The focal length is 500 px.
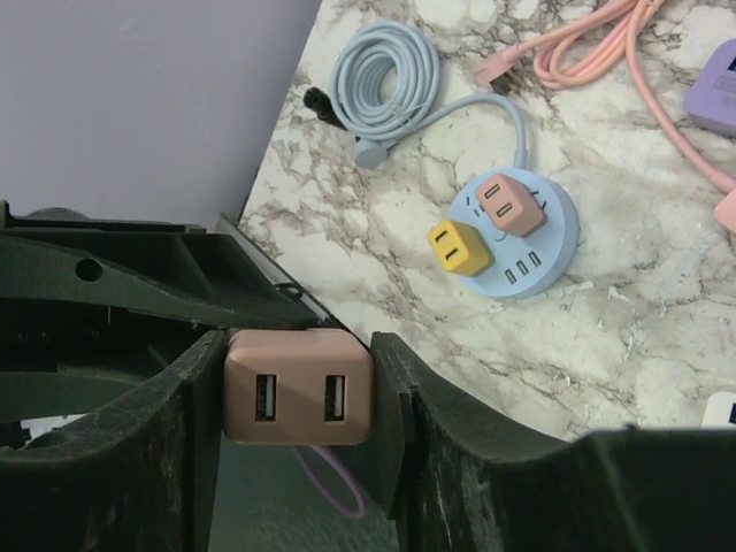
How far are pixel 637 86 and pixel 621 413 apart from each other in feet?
0.793

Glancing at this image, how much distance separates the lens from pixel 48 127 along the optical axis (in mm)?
539

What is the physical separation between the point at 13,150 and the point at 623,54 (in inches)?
24.00

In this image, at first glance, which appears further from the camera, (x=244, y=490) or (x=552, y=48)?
(x=244, y=490)

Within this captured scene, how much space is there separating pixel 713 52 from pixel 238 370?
372 millimetres

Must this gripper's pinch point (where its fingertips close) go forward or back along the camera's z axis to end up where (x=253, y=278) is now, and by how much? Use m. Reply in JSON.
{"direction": "forward", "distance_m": 0.045}

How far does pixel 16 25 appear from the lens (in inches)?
18.79

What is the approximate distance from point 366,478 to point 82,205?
0.481 meters

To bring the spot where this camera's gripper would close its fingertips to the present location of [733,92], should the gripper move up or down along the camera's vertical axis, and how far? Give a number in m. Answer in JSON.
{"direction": "up", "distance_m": 0.133}

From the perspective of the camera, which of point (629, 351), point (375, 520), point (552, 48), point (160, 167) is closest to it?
point (629, 351)

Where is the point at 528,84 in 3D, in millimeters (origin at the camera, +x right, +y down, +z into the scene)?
(139, -167, 448)

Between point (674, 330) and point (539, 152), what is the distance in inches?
6.86

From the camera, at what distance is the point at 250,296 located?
17.9cm

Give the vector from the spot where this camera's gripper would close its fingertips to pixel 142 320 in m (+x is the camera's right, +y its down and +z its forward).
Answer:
(-0.073, -0.001, 0.049)

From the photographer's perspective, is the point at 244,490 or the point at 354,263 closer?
the point at 354,263

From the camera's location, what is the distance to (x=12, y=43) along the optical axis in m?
0.482

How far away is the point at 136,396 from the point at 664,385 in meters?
0.378

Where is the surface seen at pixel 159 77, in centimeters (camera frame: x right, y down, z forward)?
(-25.7, -24.4, 59.3)

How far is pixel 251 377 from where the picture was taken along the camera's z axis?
11.6 cm

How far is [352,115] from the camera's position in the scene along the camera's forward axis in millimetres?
524

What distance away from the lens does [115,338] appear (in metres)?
0.192

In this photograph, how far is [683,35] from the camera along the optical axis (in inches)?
14.73

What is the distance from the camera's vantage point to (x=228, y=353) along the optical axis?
12.0 cm

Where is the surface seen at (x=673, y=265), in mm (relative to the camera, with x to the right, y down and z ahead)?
(214, -8, 369)

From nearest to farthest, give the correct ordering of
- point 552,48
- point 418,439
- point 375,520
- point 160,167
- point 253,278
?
1. point 418,439
2. point 253,278
3. point 552,48
4. point 375,520
5. point 160,167

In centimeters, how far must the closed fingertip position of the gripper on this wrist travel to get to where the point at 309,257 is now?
47.5

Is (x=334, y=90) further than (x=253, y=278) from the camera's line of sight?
Yes
